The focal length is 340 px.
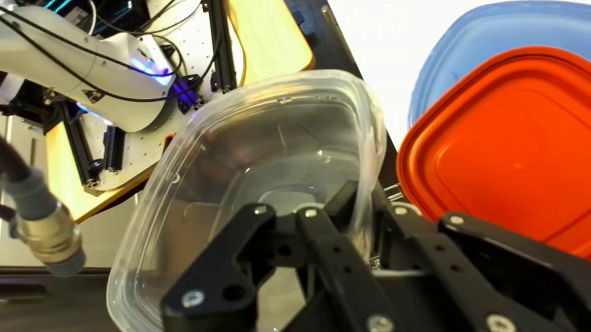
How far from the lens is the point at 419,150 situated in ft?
0.99

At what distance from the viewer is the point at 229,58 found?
657 millimetres

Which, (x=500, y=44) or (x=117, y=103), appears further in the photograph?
(x=117, y=103)

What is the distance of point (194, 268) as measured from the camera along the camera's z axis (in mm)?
96

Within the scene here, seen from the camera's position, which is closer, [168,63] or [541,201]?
[541,201]

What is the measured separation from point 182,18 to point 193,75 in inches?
6.88

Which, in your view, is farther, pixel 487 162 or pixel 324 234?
pixel 487 162

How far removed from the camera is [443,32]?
1.128 feet

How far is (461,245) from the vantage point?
0.12 meters

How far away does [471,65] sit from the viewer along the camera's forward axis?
0.33 meters

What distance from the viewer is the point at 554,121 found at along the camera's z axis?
26.4cm

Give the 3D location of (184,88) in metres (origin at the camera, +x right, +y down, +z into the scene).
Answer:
(-0.226, -0.157, 0.676)

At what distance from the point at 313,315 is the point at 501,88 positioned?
0.28 m

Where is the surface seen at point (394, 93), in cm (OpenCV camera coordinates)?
(10.1, -7.6, 35.4)

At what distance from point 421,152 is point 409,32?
0.14 m

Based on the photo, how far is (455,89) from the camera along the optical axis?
0.29 m

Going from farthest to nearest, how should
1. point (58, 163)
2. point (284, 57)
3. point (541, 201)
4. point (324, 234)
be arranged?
point (58, 163) > point (284, 57) > point (541, 201) > point (324, 234)

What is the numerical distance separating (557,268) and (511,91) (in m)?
0.23

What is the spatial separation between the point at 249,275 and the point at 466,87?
26.5 centimetres

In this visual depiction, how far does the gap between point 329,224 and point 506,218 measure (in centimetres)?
21.5

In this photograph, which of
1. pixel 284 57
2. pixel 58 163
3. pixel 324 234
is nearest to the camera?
pixel 324 234

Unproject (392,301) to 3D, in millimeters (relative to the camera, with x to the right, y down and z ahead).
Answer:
(21, 30, 75)

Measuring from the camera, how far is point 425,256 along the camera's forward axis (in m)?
0.10
